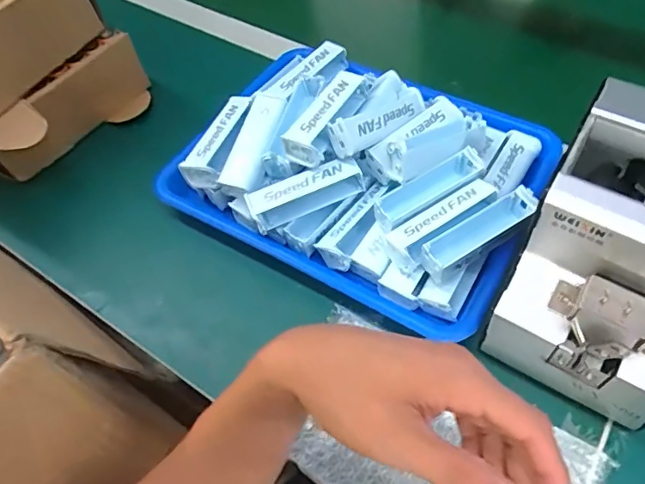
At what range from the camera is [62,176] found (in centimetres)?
57.2

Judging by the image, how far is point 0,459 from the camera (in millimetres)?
341

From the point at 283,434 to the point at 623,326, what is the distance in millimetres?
214

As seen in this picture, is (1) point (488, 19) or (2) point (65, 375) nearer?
(2) point (65, 375)

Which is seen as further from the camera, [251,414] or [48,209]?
[48,209]

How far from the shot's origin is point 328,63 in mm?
532

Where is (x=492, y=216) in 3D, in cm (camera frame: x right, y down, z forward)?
(14.3, -2.2, 39.9)

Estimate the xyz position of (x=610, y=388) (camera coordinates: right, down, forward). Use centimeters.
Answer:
(19.1, 9.7, 31.1)

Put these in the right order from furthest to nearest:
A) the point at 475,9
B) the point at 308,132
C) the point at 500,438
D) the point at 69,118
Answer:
the point at 475,9 > the point at 69,118 > the point at 308,132 > the point at 500,438

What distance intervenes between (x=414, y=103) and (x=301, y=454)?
0.32 m

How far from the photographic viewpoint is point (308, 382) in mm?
255

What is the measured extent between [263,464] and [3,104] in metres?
0.41

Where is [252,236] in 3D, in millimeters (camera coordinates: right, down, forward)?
(-61, -5, 454)

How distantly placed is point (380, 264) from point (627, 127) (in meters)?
0.21

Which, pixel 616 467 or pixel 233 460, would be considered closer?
pixel 233 460

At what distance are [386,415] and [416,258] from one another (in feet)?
0.57

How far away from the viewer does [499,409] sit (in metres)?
0.24

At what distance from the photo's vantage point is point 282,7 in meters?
1.31

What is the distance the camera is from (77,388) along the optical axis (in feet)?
1.19

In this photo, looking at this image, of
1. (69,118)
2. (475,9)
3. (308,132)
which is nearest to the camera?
(308,132)

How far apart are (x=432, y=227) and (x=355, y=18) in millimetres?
1173

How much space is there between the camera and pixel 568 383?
33.6cm

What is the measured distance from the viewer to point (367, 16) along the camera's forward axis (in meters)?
1.39
